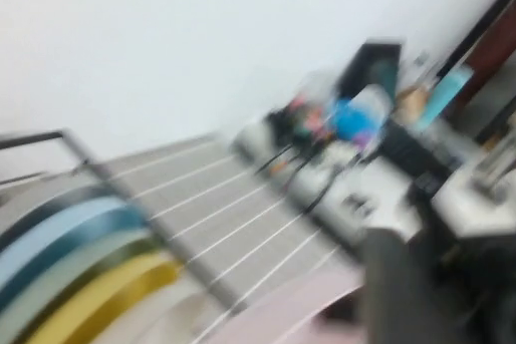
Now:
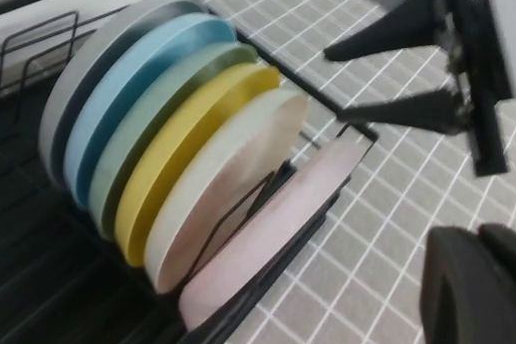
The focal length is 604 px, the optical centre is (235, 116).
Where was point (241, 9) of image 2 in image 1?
[149, 188]
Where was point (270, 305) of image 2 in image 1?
out of view
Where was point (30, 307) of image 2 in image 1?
out of view
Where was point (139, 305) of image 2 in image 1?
out of view
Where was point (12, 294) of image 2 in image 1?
out of view
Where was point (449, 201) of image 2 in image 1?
out of view
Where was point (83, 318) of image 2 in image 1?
out of view
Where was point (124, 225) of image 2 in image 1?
out of view
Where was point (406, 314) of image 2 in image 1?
out of view
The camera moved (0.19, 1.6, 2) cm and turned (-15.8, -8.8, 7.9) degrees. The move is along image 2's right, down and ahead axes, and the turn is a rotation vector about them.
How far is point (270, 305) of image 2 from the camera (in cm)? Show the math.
Match in image 1: out of view, so can't triangulate
Depth ≈ 49.5 cm
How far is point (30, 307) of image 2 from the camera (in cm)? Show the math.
Match in image 1: out of view, so can't triangulate
Depth ≈ 44.8 cm
